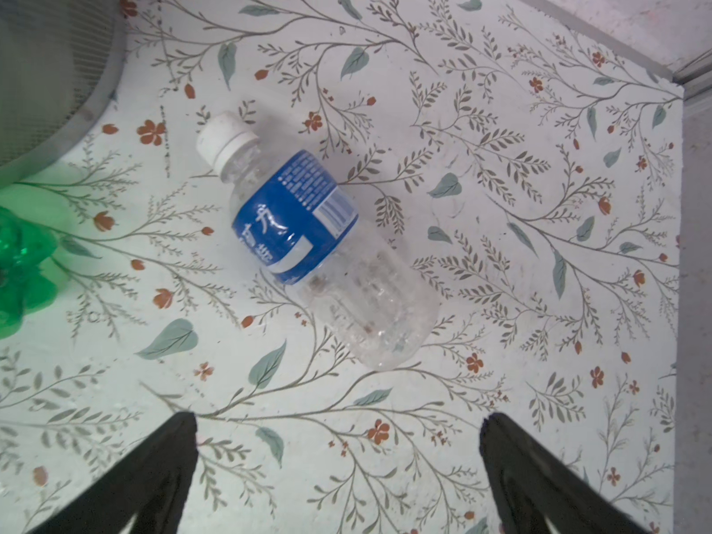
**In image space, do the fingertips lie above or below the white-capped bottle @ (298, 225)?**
In the picture, the fingertips are below the white-capped bottle @ (298, 225).

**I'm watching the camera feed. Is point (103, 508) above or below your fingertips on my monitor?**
In the photo, point (103, 508) is below the fingertips.

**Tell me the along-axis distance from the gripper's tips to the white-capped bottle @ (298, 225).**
Approximately 7.9 centimeters.

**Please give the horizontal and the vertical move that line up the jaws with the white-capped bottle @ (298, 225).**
About 2.3 centimeters left and 3.6 centimeters up.

